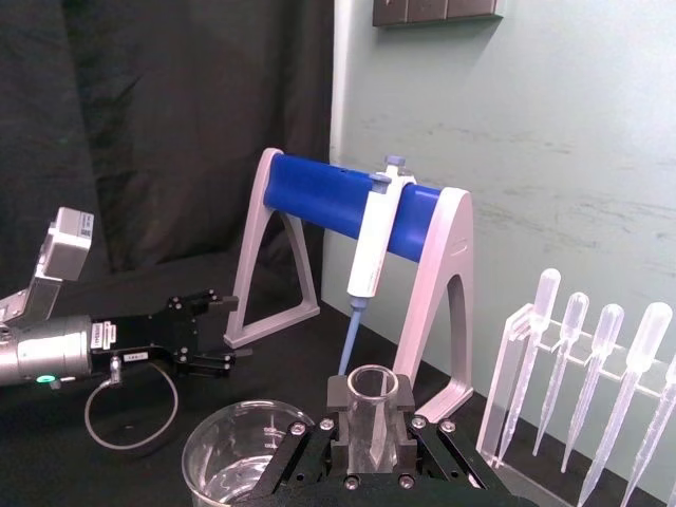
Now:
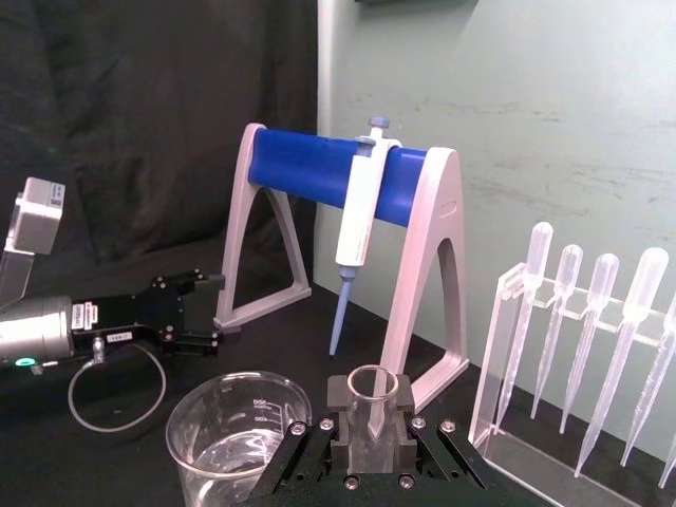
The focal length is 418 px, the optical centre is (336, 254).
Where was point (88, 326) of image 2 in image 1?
[106, 346]
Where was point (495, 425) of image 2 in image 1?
[498, 457]
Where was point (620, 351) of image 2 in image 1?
[622, 399]
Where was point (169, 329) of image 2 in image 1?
[184, 350]
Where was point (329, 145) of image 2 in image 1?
[345, 176]
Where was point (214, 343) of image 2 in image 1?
[227, 366]
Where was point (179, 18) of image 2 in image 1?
[201, 38]
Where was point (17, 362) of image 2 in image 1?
[38, 379]
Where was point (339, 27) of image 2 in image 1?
[356, 49]
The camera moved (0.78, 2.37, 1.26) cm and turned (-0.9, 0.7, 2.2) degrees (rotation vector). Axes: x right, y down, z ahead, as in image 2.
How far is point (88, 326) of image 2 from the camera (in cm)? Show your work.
Same point in image 1: (106, 346)
Lens distortion: small
Without the rotation = (106, 346) rotated by (0.9, -0.7, -2.2) degrees = (104, 349)
Parallax in y = 349 − 326 = 23 px
Pixels from centre = 349 − 254 = 95 px
Depth = (focal length × move down − pixels from centre × move ahead) / parallax = (418 × 2.37 − 95 × 1.26) / 23 = (990.66 − 119.7) / 23 = 870.96 / 23 = 37.9 cm
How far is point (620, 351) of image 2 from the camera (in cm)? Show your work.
Same point in image 1: (622, 399)
Lens distortion: small
Without the rotation = (622, 399) rotated by (0.9, -0.7, -2.2) degrees = (618, 380)
Parallax in y = 380 − 351 = 29 px
Pixels from centre = 380 − 254 = 126 px
Depth = (focal length × move down − pixels from centre × move ahead) / parallax = (418 × 2.37 − 126 × 1.26) / 29 = (990.66 − 158.76) / 29 = 831.9 / 29 = 28.7 cm
